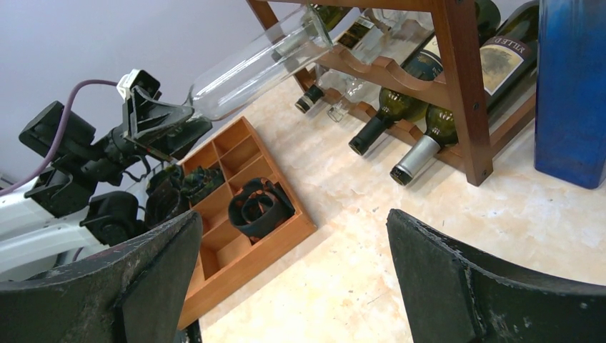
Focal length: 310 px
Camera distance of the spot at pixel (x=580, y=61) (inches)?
~9.2 in

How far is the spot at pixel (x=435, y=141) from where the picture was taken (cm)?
~40.1 cm

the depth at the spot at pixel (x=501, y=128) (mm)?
~366 mm

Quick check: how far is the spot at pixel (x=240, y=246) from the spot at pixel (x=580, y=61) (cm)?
~46.7 cm

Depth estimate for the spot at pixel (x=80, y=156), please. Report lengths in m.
~0.436 m

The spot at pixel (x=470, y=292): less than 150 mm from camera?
yes

